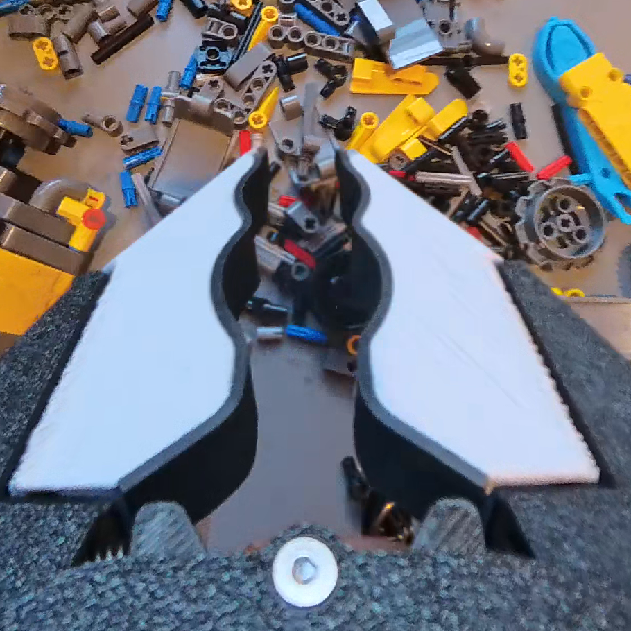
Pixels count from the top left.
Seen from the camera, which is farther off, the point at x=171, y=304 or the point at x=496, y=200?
point at x=496, y=200

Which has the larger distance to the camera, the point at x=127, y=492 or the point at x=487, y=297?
point at x=487, y=297

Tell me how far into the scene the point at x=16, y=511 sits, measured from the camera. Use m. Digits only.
0.065

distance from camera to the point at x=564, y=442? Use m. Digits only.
0.072

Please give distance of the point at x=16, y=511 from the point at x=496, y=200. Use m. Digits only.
0.212

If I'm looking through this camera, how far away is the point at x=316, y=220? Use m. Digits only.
0.219

